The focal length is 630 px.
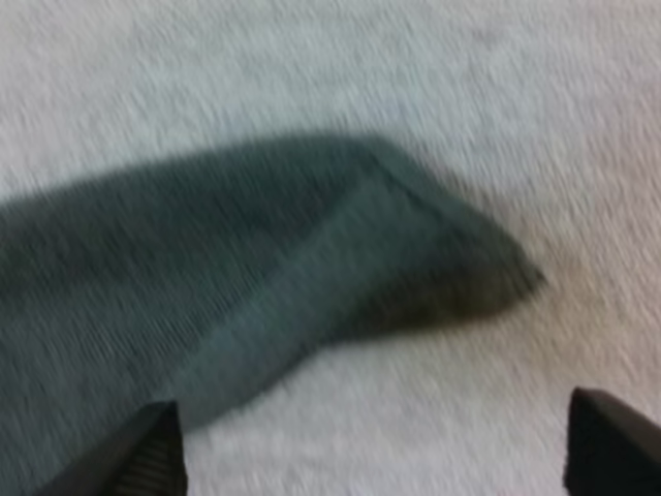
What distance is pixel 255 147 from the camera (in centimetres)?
21.9

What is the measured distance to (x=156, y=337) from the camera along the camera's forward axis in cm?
22.6

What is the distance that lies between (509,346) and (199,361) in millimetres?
107

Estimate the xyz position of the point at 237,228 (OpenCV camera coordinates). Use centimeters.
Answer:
(-3.5, -1.0, 21.8)

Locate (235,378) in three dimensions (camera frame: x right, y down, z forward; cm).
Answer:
(-3.6, 4.3, 22.3)

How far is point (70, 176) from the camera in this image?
0.24 metres

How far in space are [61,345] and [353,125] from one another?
5.18 inches

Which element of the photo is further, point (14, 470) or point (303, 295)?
point (14, 470)

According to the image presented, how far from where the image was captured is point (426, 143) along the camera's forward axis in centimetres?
20.7

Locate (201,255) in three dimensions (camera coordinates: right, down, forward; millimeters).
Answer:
(-48, -1, 221)

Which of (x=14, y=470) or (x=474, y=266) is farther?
(x=14, y=470)

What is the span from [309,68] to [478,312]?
9.9 cm

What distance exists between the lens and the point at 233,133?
0.724 feet

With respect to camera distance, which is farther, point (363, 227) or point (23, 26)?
point (23, 26)

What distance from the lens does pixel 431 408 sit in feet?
0.71

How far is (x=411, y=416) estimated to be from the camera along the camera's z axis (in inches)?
8.59

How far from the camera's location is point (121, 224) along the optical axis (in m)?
0.23

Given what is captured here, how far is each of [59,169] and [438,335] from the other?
6.00 inches

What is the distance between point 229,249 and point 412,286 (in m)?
0.06

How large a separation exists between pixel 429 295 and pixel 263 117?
0.08m

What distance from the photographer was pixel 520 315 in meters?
0.21
